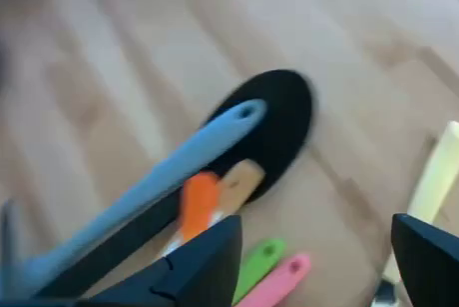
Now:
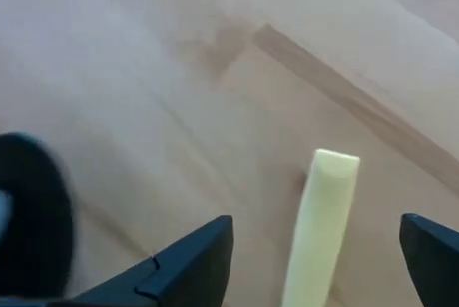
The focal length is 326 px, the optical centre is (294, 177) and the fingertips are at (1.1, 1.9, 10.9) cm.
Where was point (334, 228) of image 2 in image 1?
[451, 169]
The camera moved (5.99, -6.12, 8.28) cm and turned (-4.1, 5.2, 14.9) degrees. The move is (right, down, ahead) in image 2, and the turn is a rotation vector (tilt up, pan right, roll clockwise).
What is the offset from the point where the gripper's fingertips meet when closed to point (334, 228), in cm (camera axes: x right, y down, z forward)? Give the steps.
Same point in image 1: (451, 169)
Lens distortion: small
Corrected for the turn = (451, 169) rotated by (4.1, -5.2, -14.9) degrees = (407, 111)
Shift in y = 111 - 228 = -117 px
Pixels from centre = 111 - 177 = -66 px
Depth = (focal length * move down - pixels from centre * move ahead) / shift = (326 * (-6.12) - (-66) * 8.28) / (-117) = (-1995.12 - (-546.48)) / (-117) = -1448.64 / (-117) = 12.4 cm
Right of the camera = (x - centre x) * depth / focal length = (334 - 294) * 12.4 / 326 = 1.5 cm
Down from the camera = (y - centre y) * depth / focal length = (228 - 177) * 12.4 / 326 = 1.9 cm
Offset = (right, down, depth) - fingertips = (1.5, 1.9, 12.4) - (1.1, 1.9, 10.9) = (0.4, 0.0, 1.5) cm
Between the fingers? maybe
